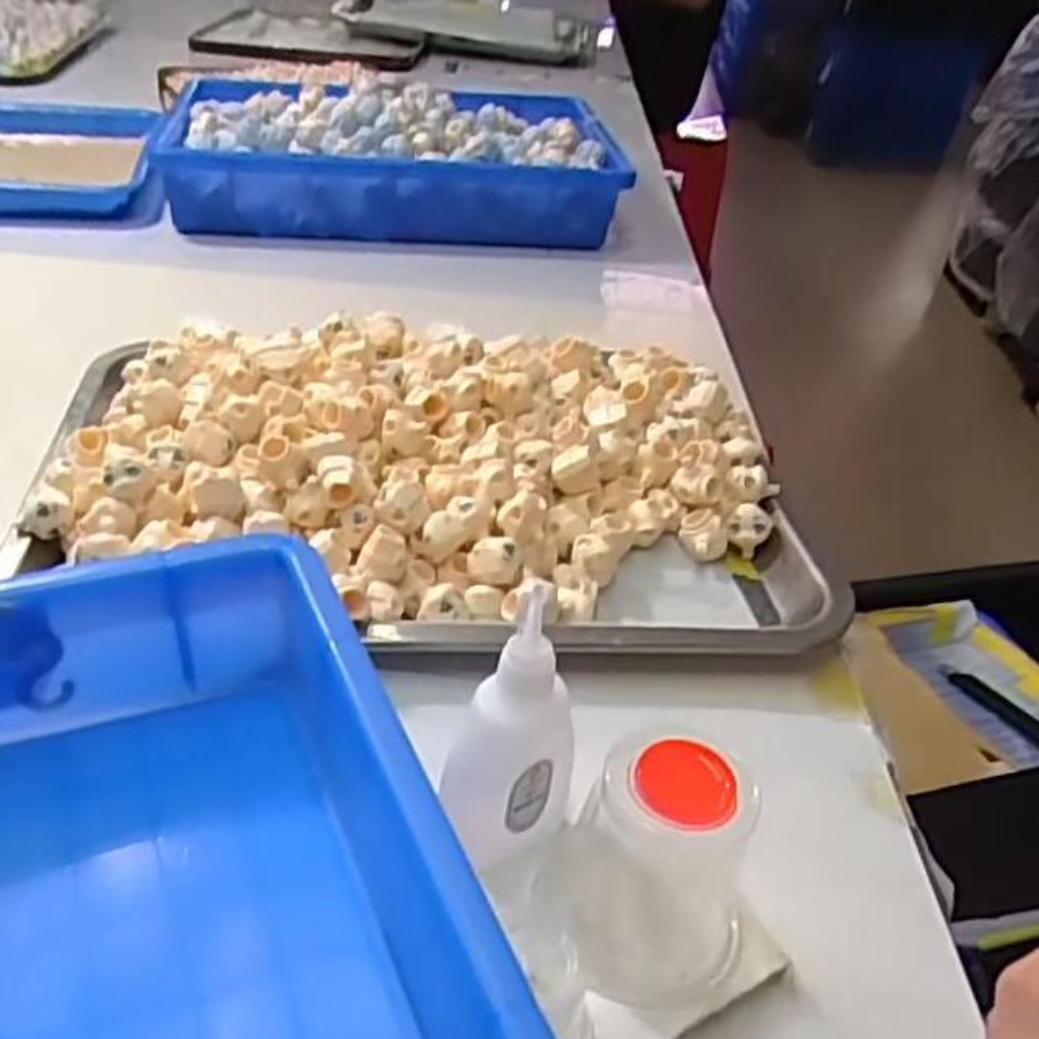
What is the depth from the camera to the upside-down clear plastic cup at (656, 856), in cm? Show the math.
Edge pixels: (657, 735), (657, 1010)
True span parallel to the image plane ≈ 7.6 cm
Apparent span = 1010 − 735 = 275 px
Focal length ≈ 930 px
Distance from the camera = focal length × true span / apparent span = 930 × 7.6 / 275 = 25.7 cm
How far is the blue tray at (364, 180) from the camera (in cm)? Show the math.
Edge pixels: (150, 156), (636, 180)
True span parallel to the image plane ≈ 40.8 cm
Apparent span = √((636 − 150)² + (180 − 156)²) = 487 px
Distance from the camera = focal length × true span / apparent span = 930 × 40.8 / 487 = 77.9 cm
